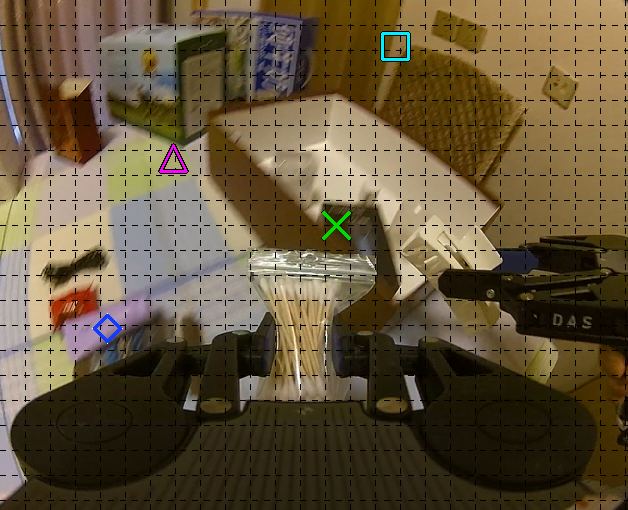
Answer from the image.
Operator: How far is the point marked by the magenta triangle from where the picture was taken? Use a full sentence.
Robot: The depth at the point marked by the magenta triangle is 45.9 centimetres.
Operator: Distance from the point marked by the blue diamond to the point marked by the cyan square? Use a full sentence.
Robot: Going straight from the point marked by the cyan square to the point marked by the blue diamond covers 105.7 centimetres.
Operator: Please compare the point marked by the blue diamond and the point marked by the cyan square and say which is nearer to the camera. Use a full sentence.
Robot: Out of the point marked by the blue diamond and the point marked by the cyan square, closest to the camera is the point marked by the blue diamond.
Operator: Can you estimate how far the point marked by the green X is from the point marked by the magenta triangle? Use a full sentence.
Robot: The point marked by the green X lies at a distance from the point marked by the magenta triangle of about 31.9 centimetres.
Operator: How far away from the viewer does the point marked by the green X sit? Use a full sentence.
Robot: The z-distance from the camera to the point marked by the green X is 35.0 centimetres.
